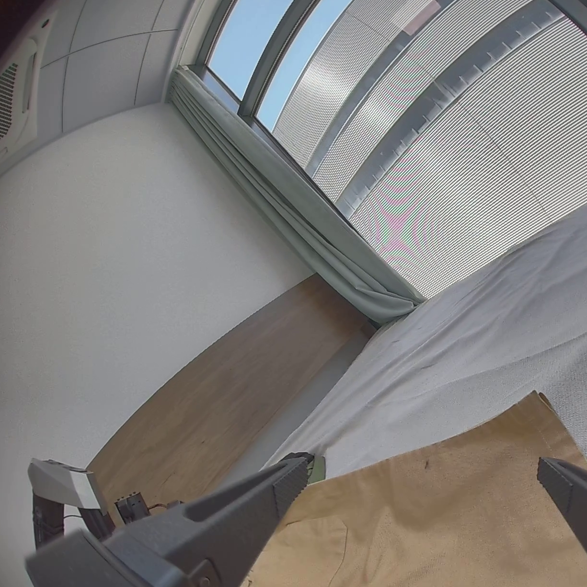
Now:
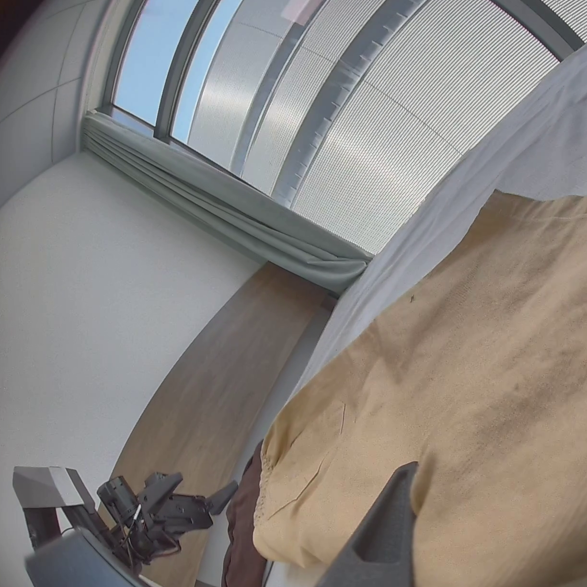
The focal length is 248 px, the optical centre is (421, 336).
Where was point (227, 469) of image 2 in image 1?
[221, 472]
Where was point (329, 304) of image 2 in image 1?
[367, 330]
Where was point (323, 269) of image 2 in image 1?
[369, 298]
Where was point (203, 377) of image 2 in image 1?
[224, 375]
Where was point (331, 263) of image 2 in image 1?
[378, 295]
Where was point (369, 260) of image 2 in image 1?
[418, 303]
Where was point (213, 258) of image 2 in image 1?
[266, 255]
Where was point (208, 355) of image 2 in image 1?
[235, 354]
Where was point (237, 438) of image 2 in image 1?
[240, 444]
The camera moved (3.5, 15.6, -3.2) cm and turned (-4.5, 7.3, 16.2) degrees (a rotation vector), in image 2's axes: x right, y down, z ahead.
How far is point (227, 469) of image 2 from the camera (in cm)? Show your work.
Same point in image 1: (221, 472)
Lens distortion: too large to triangulate
Estimated depth: about 65.5 cm
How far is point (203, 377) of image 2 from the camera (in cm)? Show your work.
Same point in image 1: (224, 375)
Lens distortion: too large to triangulate
Estimated depth: about 75.9 cm
